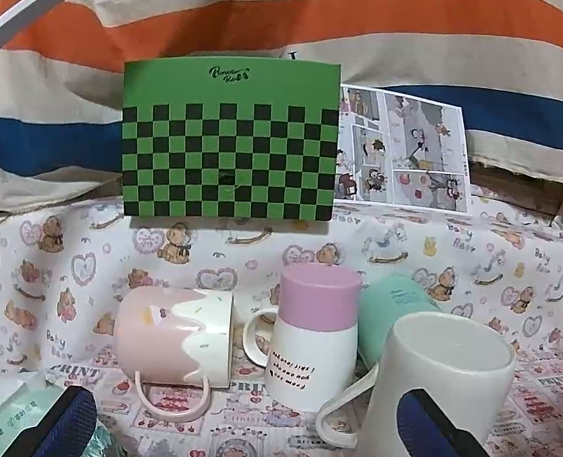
Along the camera's viewing axis, pixel (293, 195) is 29 cm out.
From the look of it, pixel (432, 142) is 44 cm from the camera.
Seen from the camera, pixel (412, 410) lies at a depth of 9 cm.
